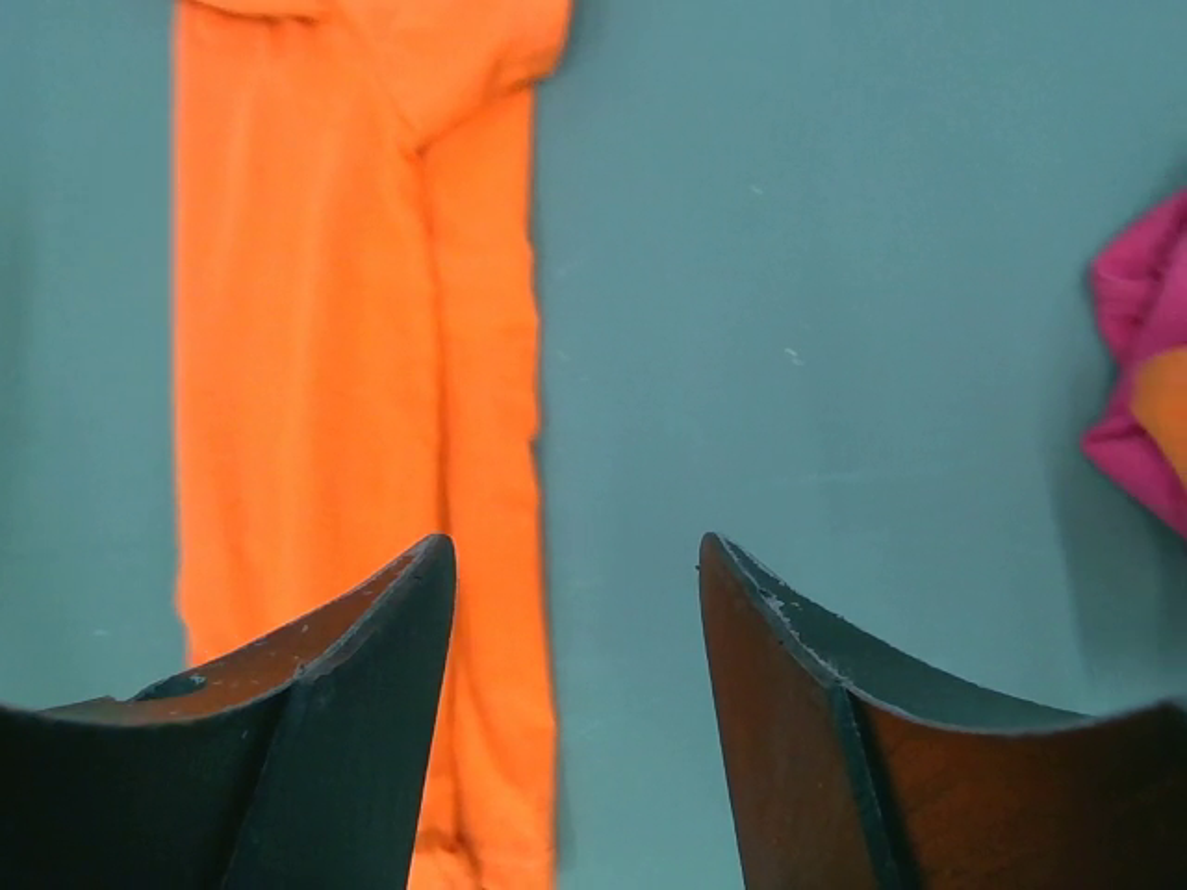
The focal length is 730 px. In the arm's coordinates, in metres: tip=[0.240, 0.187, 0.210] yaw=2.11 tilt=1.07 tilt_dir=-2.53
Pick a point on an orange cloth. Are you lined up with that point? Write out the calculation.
Orange cloth: at (357, 316)
Spot straight below the gripper: (632, 575)
Offset right in the image ~ -0.135 m
Offset up in the image ~ 0.125 m
Image right, in the arm's axes = (cos(yaw), sin(yaw)) = (cos(2.11), sin(2.11)) = (-0.513, 0.858)
Image up, in the arm's axes = (-sin(yaw), cos(yaw)) = (-0.858, -0.513)
Move = offset right * image right + offset up * image up = -0.135 * (-0.513, 0.858) + 0.125 * (-0.858, -0.513) = (-0.038, -0.180) m
Target = tip + move = (0.240, 0.187) + (-0.038, -0.180) = (0.202, 0.007) m
Distance to move = sqrt((-0.038)**2 + (-0.180)**2) = 0.184 m
Lined up (within 0.02 m)? 0.184 >= 0.02, so no
